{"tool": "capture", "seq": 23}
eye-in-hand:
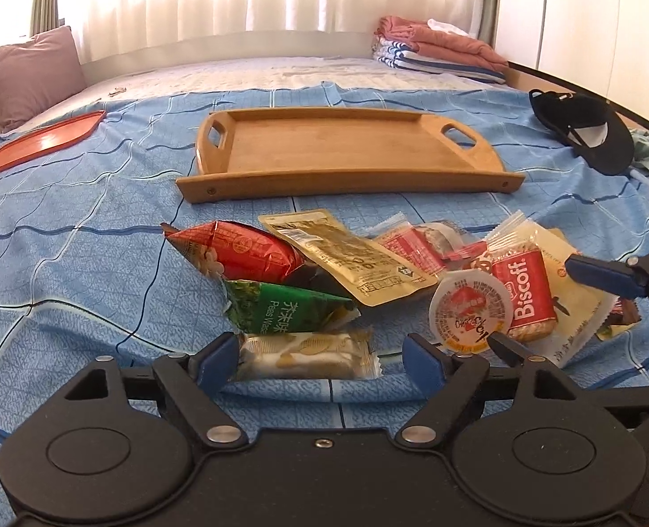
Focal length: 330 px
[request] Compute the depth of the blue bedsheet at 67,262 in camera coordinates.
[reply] ~212 millimeters
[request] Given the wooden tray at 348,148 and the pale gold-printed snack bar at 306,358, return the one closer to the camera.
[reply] the pale gold-printed snack bar
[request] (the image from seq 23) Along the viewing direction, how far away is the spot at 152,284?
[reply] ~203 millimeters
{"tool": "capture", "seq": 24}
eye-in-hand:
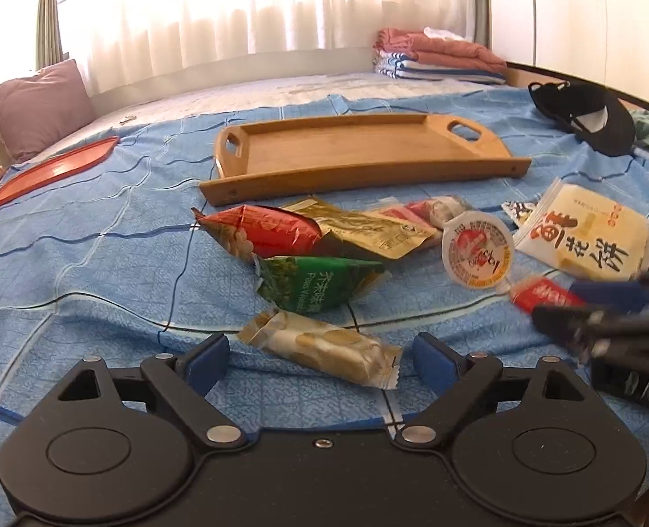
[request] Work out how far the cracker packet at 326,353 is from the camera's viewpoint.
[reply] ~145 millimeters
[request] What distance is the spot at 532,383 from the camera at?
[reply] ~74 millimeters
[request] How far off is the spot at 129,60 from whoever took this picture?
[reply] ~1245 millimeters
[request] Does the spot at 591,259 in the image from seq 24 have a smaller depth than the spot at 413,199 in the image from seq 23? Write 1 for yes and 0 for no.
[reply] 1
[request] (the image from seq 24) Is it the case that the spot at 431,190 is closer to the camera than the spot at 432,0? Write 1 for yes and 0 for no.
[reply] 1
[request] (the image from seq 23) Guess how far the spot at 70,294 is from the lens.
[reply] ~176 millimeters
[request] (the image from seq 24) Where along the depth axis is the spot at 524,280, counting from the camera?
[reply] ~192 millimeters
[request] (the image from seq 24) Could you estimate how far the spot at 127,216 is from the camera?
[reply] ~297 millimeters
